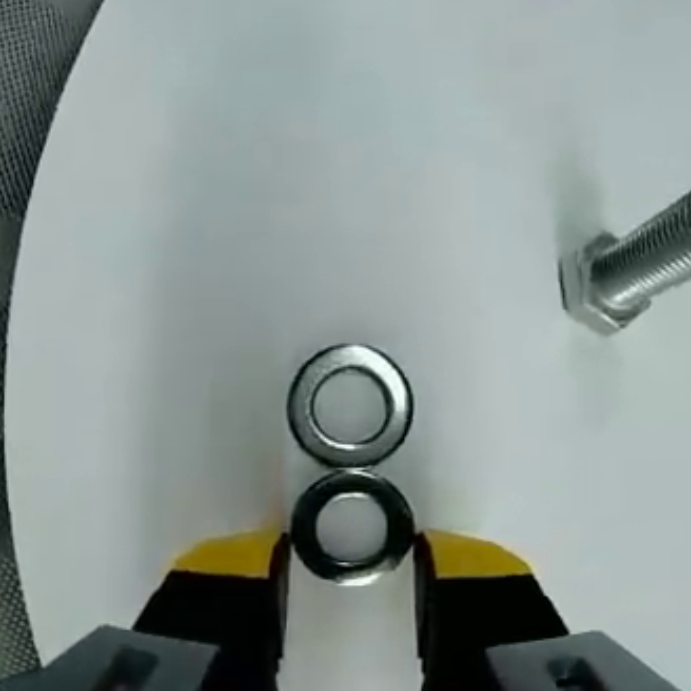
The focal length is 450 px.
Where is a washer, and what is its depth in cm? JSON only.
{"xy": [361, 359], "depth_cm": 13.1}
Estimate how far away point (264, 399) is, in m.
0.13
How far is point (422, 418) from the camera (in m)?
0.13
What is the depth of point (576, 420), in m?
0.13
